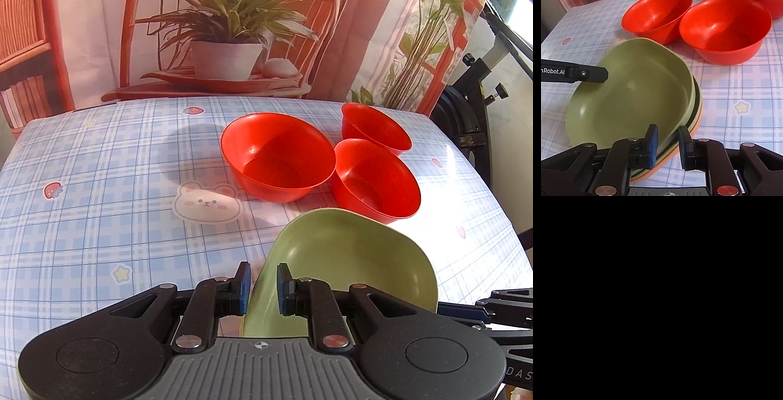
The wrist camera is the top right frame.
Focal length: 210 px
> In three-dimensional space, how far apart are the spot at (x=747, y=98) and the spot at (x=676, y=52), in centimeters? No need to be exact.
Roughly 13 centimeters.
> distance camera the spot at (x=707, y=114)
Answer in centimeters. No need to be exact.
Roughly 23 centimeters.
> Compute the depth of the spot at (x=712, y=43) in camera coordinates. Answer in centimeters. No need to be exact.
Roughly 28 centimeters.
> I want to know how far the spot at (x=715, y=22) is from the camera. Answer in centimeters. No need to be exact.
Roughly 28 centimeters.
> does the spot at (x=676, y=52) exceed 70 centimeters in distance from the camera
No.
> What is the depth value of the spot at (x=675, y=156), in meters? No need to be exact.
Roughly 0.21 meters.
